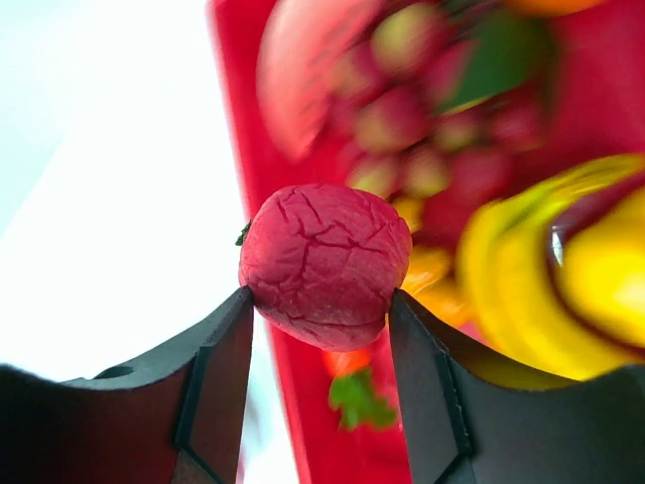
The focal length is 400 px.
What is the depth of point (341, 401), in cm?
32.4
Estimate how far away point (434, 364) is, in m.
0.086
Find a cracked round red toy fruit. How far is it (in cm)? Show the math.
Position in the image: (328, 247)
Opposite edges: (291, 333), (353, 190)
Size in pixels = sqrt((353 - 291)^2 + (333 - 190)^2) = 156 px
True size ≈ 5.6 cm
Depth = focal length * true size / size in pixels = 400 * 5.6 / 156 = 14.4 cm
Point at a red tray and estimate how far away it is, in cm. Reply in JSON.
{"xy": [599, 121], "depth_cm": 23.9}
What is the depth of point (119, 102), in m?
0.467
